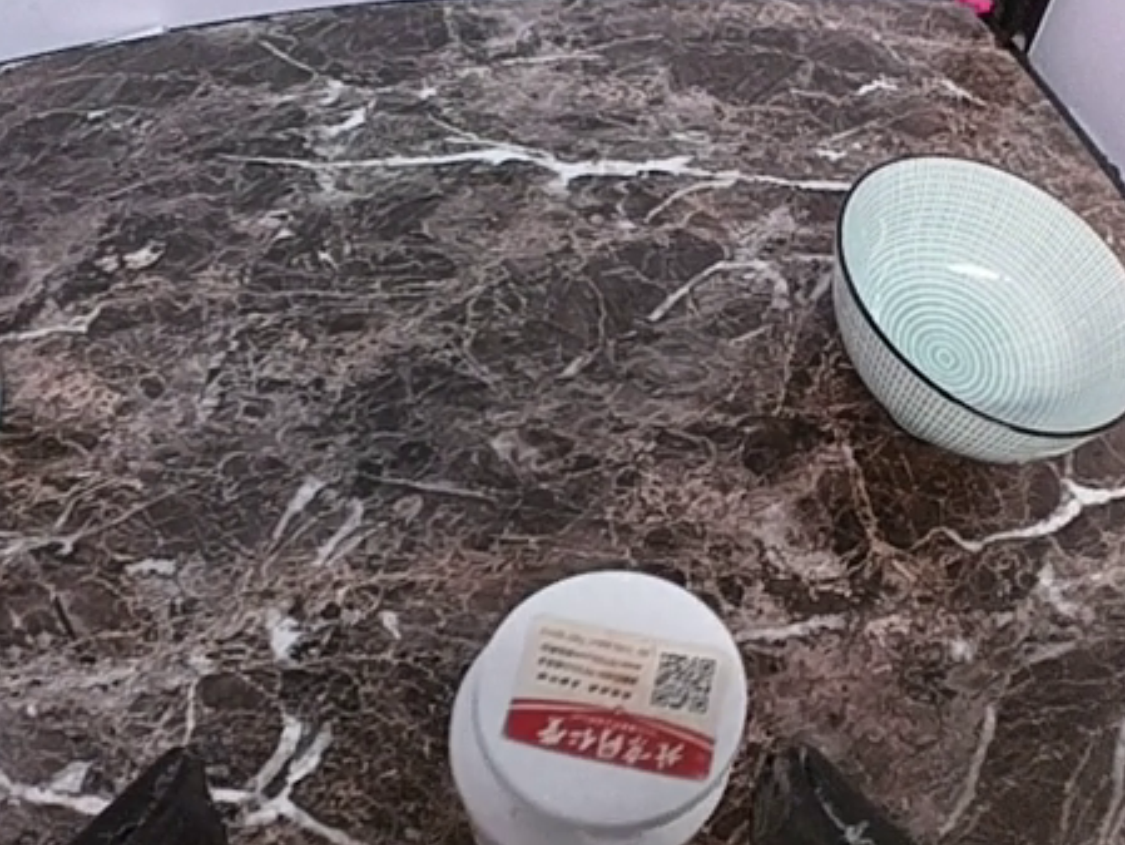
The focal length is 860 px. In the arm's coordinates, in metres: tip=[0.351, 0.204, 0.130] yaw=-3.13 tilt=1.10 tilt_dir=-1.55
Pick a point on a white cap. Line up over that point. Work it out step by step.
White cap: at (645, 620)
Where the gripper would land: (491, 828)
Error right in the image ≈ 0.023 m
Error up in the image ≈ 0.028 m
Image right, in the arm's axes = (cos(yaw), sin(yaw)) = (cos(-3.13), sin(-3.13)) = (-1.000, -0.012)
Image up, in the arm's axes = (-sin(yaw), cos(yaw)) = (0.012, -1.000)
Move = error right × image right + error up × image up = 0.023 × (-1.000, -0.012) + 0.028 × (0.012, -1.000) = (-0.023, -0.028) m
Target = tip + move = (0.351, 0.204) + (-0.023, -0.028) = (0.328, 0.176) m
Distance to move = √((-0.023)² + (-0.028)²) = 0.036 m
Lined up before the move (within 0.02 m)? 0.036 ≥ 0.02, so no
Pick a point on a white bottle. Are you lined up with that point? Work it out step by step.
White bottle: at (600, 710)
Where the gripper would land: (491, 828)
Error right in the image ≈ 0.015 m
Error up in the image ≈ 0.015 m
Image right, in the arm's axes = (cos(yaw), sin(yaw)) = (cos(-3.13), sin(-3.13)) = (-1.000, -0.012)
Image up, in the arm's axes = (-sin(yaw), cos(yaw)) = (0.012, -1.000)
Move = error right × image right + error up × image up = 0.015 × (-1.000, -0.012) + 0.015 × (0.012, -1.000) = (-0.015, -0.015) m
Target = tip + move = (0.351, 0.204) + (-0.015, -0.015) = (0.336, 0.189) m
Distance to move = √((-0.015)² + (-0.015)²) = 0.021 m
Lined up (within 0.02 m)? 0.021 ≥ 0.02, so no
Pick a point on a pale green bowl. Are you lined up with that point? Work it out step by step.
Pale green bowl: at (990, 314)
Where the gripper would land: (491, 828)
Error right in the image ≈ 0.176 m
Error up in the image ≈ 0.160 m
Image right, in the arm's axes = (cos(yaw), sin(yaw)) = (cos(-3.13), sin(-3.13)) = (-1.000, -0.012)
Image up, in the arm's axes = (-sin(yaw), cos(yaw)) = (0.012, -1.000)
Move = error right × image right + error up × image up = 0.176 × (-1.000, -0.012) + 0.160 × (0.012, -1.000) = (-0.174, -0.162) m
Target = tip + move = (0.351, 0.204) + (-0.174, -0.162) = (0.177, 0.042) m
Distance to move = √((-0.174)² + (-0.162)²) = 0.238 m
Lined up (within 0.02 m)? 0.238 ≥ 0.02, so no
